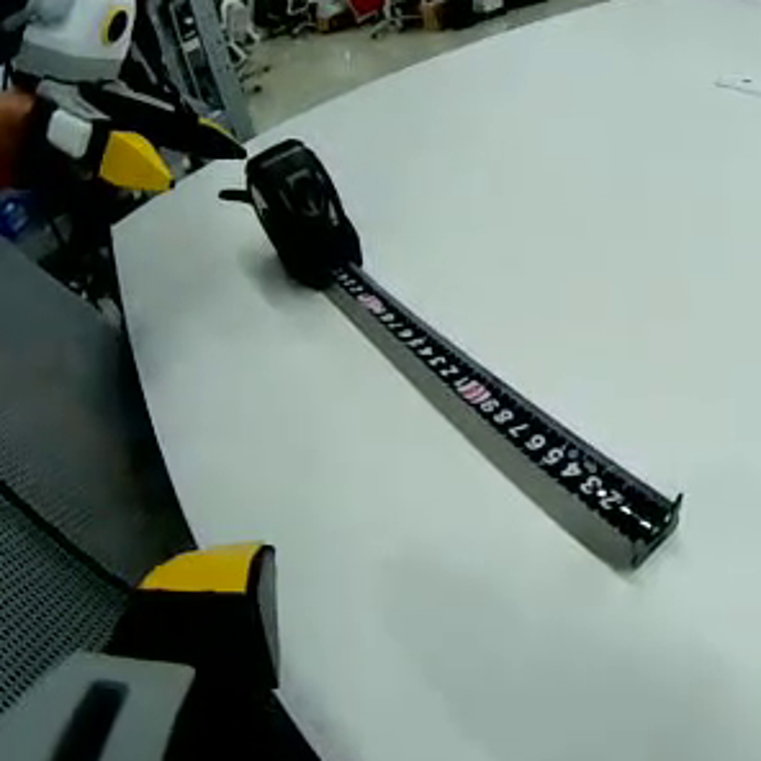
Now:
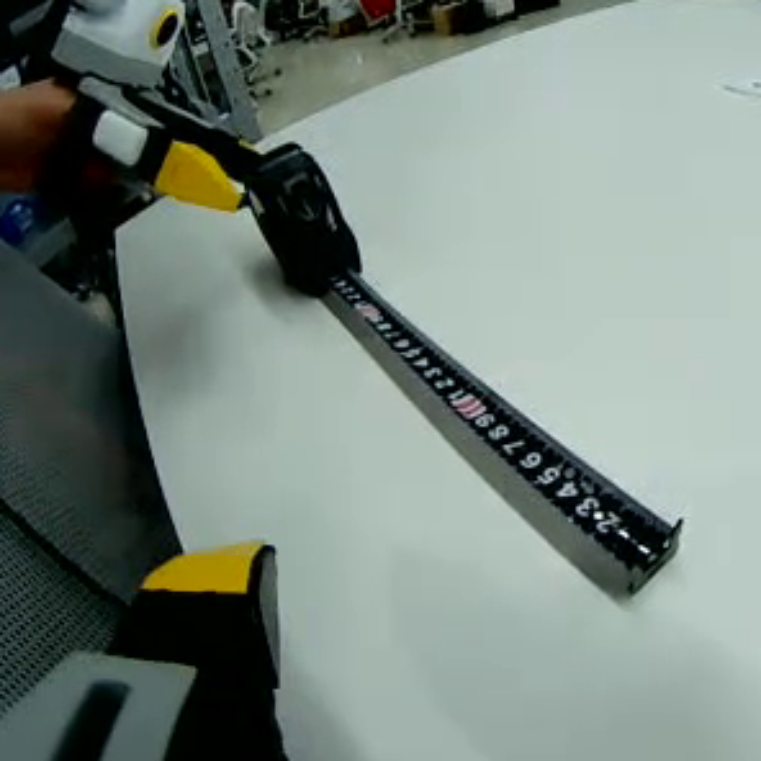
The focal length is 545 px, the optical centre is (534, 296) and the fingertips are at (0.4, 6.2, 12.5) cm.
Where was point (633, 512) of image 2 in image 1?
[635, 489]
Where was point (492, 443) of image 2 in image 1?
[497, 426]
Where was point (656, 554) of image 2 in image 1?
[658, 528]
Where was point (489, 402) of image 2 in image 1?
[493, 388]
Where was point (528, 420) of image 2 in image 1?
[532, 404]
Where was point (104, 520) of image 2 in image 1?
[114, 512]
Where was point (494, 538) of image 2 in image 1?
[495, 522]
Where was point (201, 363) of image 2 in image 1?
[205, 357]
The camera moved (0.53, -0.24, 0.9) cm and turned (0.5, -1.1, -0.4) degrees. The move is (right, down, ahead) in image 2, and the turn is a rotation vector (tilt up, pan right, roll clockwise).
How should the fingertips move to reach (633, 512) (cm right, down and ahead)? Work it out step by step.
Same point in image 1: (635, 489)
Lens distortion: too large to triangulate
Depth: about 17.2 cm
Right of the camera: about 3.4 cm
Down from the camera: about 7.3 cm
Offset = (right, down, depth) - fingertips = (3.4, 7.3, 17.2) - (0.4, 6.2, 12.5) = (3.0, 1.1, 4.7) cm
Between the fingers? no
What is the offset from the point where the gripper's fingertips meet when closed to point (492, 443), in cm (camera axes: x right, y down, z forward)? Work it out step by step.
Same point in image 1: (497, 426)
Lens distortion: small
Without the rotation = (497, 426) rotated by (-0.5, 1.1, 0.4) degrees = (507, 431)
Parallax in x = 507 - 492 = 15 px
Pixels from centre = 507 - 534 = -27 px
Depth = (focal length * move right - pixels from centre * move ahead) / parallax = (545 * 0.53 - (-27) * 0.9) / 15 = (288.85 - (-24.3)) / 15 = 313.15 / 15 = 20.9 cm
Right of the camera: about -1.7 cm
Down from the camera: about 5.8 cm
Offset = (right, down, depth) - fingertips = (-1.7, 5.8, 20.9) - (0.4, 6.2, 12.5) = (-2.1, -0.4, 8.4) cm
Between the fingers? no
